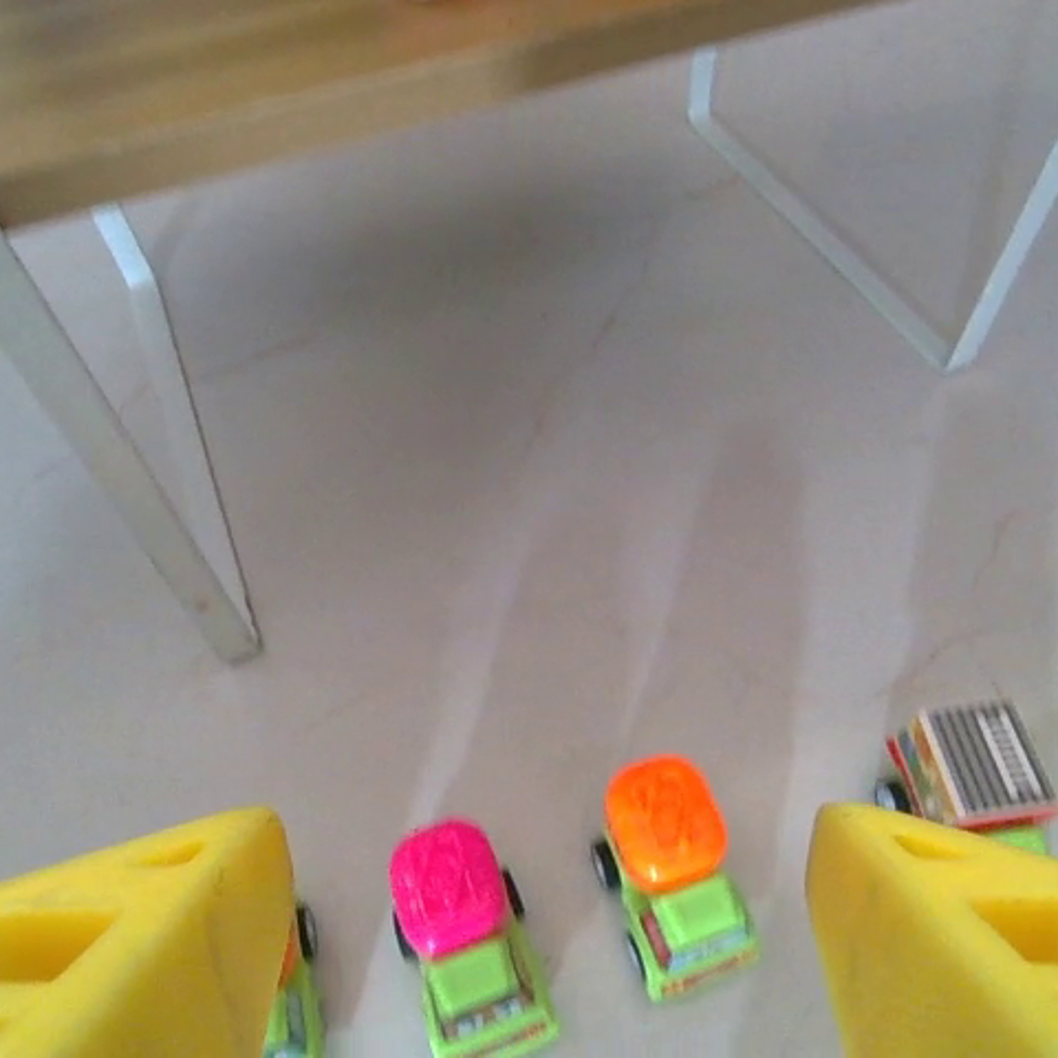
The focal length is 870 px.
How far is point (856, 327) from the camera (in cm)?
35.1
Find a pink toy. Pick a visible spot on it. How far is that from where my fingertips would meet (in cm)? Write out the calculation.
Where the fingertips would meet: at (549, 850), depth ≈ 9.4 cm
Pink toy: at (448, 882), depth ≈ 19.9 cm
Forward = object depth - fingertip depth = 19.9 - 9.4 = 10.5 cm
Right of the fingertips ≈ -2.1 cm
Down from the fingertips ≈ 4.7 cm
Distance = sqrt(forward^2 + right^2 + down^2) = sqrt(10.5^2 + (-2.1)^2 + 4.7^2) = 11.7 cm
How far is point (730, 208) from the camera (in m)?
0.401
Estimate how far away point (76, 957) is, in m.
0.072
